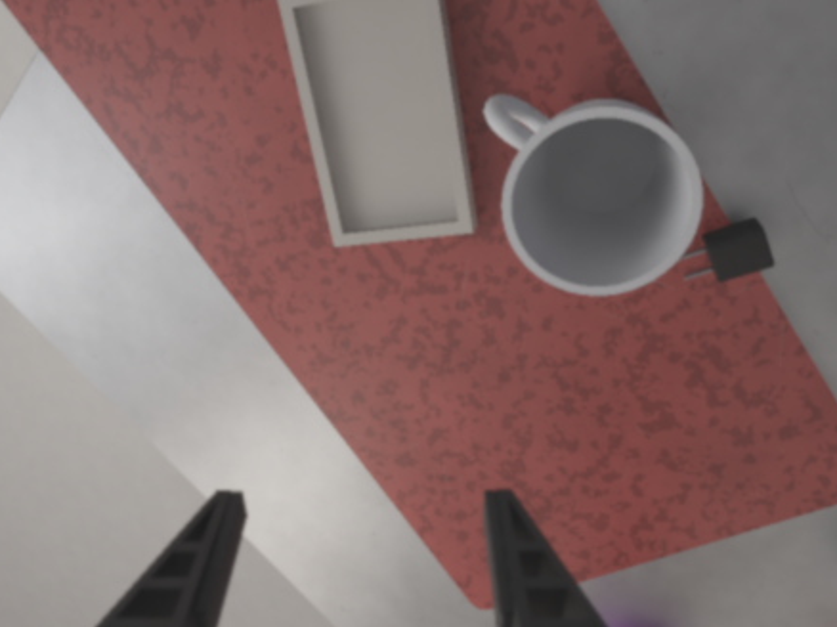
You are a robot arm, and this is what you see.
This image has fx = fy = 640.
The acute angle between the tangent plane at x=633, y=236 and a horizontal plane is 86 deg.
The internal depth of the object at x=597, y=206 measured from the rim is 10.7 centimetres.
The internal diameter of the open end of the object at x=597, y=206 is 7.7 centimetres.
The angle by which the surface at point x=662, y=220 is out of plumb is 4 deg.
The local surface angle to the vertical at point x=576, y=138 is 90 deg.
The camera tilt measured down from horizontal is 62 deg.
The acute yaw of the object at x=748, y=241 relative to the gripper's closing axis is 25 deg.
